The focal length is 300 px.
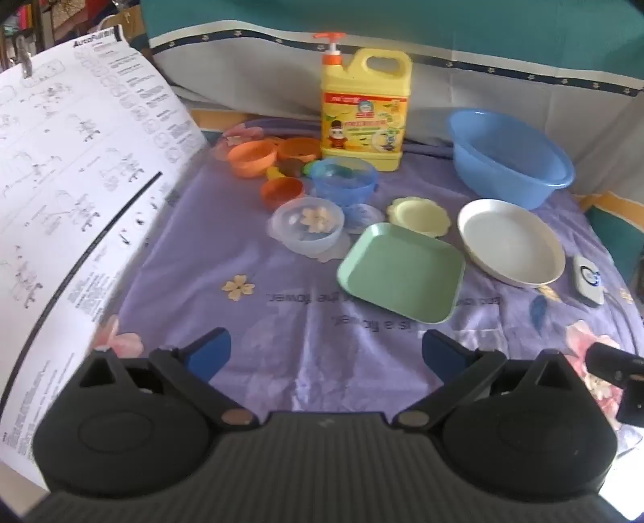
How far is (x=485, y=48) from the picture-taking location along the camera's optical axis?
1.362 ft

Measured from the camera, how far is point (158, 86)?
1.783 ft

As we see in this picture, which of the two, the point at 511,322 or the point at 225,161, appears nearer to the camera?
the point at 511,322

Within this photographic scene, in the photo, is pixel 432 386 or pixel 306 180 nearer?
pixel 432 386

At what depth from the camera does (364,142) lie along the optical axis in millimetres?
492

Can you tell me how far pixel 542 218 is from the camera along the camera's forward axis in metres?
0.445

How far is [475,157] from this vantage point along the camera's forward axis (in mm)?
411

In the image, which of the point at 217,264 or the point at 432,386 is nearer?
the point at 432,386

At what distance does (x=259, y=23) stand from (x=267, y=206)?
17.19 inches

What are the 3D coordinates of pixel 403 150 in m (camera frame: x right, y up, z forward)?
(0.165, 0.225, 0.583)

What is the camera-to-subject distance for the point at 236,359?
0.286m

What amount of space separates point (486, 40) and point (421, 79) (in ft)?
0.574

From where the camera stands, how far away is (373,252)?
1.278 ft

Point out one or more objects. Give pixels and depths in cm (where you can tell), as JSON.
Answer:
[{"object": "clear bowl", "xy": [307, 225]}, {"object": "blue bowl", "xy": [345, 181]}, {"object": "green square plate", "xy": [400, 270], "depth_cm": 36.7}, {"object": "large blue basin", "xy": [509, 155], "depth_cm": 55.3}, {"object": "printed paper sheet", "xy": [72, 181], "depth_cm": 33.9}, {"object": "white round plate", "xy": [511, 241], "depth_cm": 40.4}]

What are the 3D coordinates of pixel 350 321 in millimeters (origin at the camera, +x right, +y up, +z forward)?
(28, -67, 312)

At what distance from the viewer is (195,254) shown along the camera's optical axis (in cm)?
39.1

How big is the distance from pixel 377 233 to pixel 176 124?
0.522m

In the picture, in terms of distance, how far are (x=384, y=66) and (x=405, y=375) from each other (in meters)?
0.470
